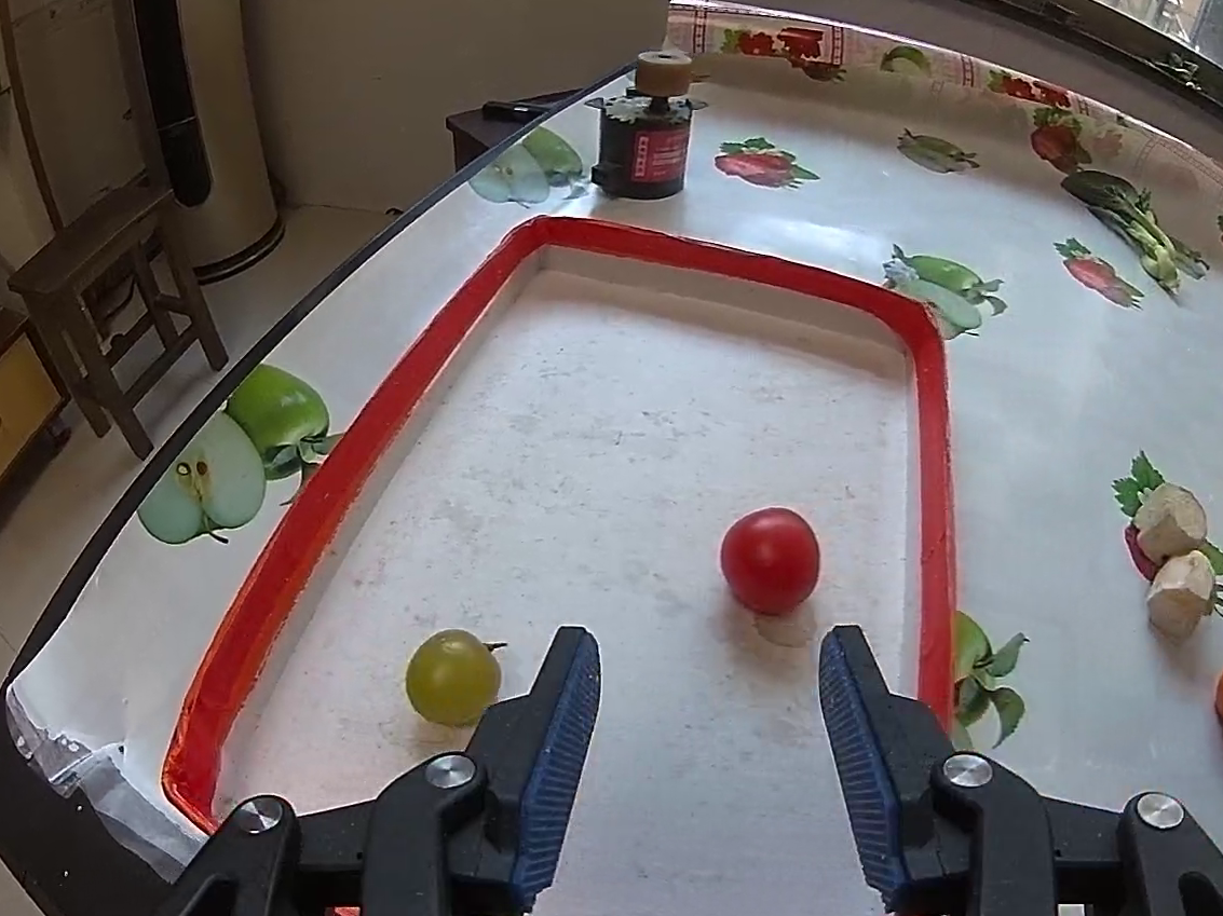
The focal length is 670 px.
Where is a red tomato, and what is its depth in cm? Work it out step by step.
Pixel: (768, 546)
Edges: (748, 514), (794, 606)
Size in the image = √((794 - 748)² + (606 - 514)²) = 103 px
Actual size ≈ 3.3 cm
Distance = focal length · actual size / size in the image = 670 · 3.3 / 103 = 21.5 cm
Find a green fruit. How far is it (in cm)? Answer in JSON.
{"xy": [456, 672], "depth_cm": 16.7}
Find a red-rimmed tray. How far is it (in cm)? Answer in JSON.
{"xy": [743, 381], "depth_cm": 28.9}
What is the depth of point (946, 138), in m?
0.565
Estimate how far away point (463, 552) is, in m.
0.216
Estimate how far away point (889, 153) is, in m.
0.510
